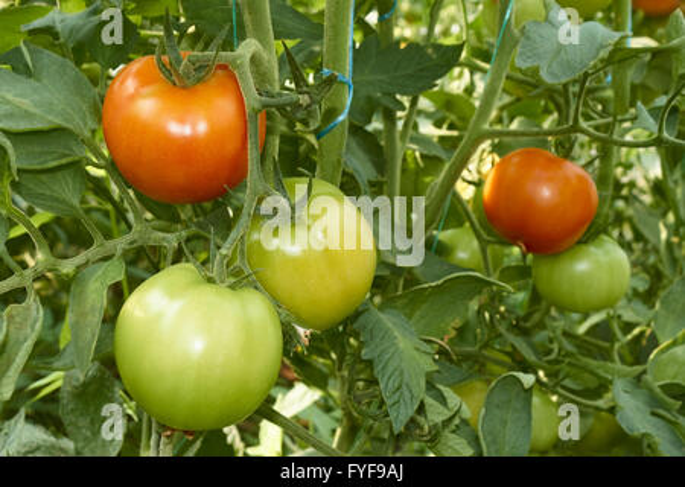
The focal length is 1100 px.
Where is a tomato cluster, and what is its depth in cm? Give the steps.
Position in the image: (556, 229)
Edges: (506, 155), (608, 306)
Span in pixels = sqrt((608 - 506)^2 + (306 - 155)^2) = 182 px
Real span: about 12.0 cm
Distance = focal length * real span / span in pixels = 1100 * 12.0 / 182 = 72.5 cm
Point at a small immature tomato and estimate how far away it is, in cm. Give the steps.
Position in the image: (197, 350)
Edges: (119, 318), (274, 381)
Span in pixels = sqrt((274 - 119)^2 + (381 - 318)^2) = 167 px
Real span: about 7.3 cm
Distance = focal length * real span / span in pixels = 1100 * 7.3 / 167 = 48.1 cm
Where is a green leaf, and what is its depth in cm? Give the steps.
Position in the image: (440, 303)
Edges: (382, 308), (498, 282)
Span in pixels = sqrt((498 - 382)^2 + (308 - 282)^2) = 119 px
Real span: about 6.8 cm
Distance = focal length * real span / span in pixels = 1100 * 6.8 / 119 = 62.9 cm
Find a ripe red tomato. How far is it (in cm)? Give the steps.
Position in the image: (177, 133)
Edges: (105, 101), (247, 165)
Span in pixels = sqrt((247 - 105)^2 + (165 - 101)^2) = 156 px
Real span: about 7.2 cm
Distance = focal length * real span / span in pixels = 1100 * 7.2 / 156 = 50.8 cm
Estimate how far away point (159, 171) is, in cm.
51.8
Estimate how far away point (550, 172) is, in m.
0.718
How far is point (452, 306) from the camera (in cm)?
63.2
